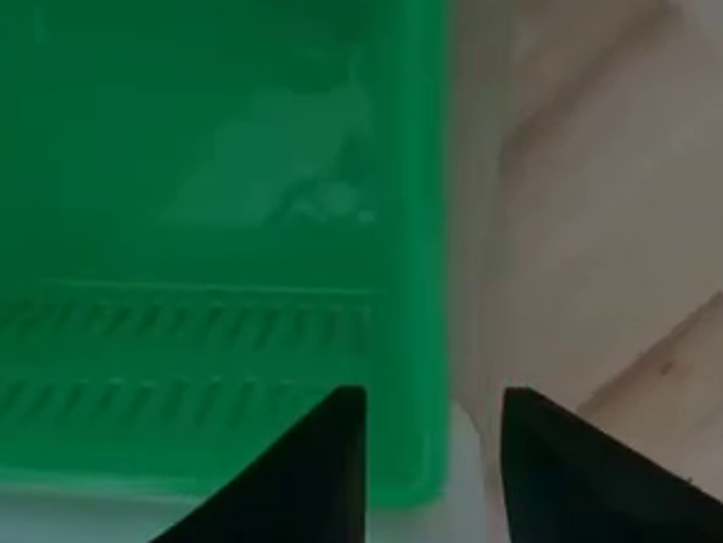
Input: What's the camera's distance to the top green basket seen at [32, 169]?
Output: ~0.231 m.
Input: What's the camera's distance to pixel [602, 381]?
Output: ~0.254 m.
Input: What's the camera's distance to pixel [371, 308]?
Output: ~0.222 m.
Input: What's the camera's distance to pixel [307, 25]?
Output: ~0.203 m.
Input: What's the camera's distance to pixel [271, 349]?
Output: ~0.207 m.
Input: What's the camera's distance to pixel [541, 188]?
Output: ~0.227 m.
